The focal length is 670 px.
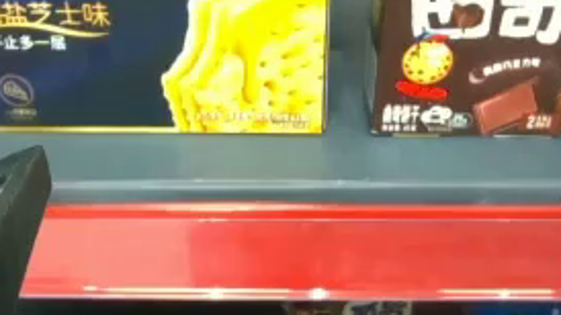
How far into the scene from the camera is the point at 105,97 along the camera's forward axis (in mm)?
297

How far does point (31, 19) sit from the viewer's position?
0.277 meters

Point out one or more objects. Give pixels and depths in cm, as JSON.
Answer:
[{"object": "cracker box", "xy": [156, 13], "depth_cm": 27.6}]

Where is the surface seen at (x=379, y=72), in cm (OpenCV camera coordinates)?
(4.1, -3.5, 29.0)

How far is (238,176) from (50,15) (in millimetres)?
101

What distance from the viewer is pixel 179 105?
0.985 ft

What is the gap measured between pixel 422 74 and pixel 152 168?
121 mm

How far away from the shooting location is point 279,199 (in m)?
0.283

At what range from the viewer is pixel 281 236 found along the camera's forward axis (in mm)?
281

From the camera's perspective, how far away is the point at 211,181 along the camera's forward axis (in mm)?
283

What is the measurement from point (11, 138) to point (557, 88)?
0.243 metres

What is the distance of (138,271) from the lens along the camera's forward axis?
288 mm

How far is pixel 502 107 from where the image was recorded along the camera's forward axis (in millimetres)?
302

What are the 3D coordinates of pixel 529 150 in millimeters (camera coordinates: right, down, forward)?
(110, -3, 306)

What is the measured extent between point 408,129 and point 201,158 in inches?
3.67
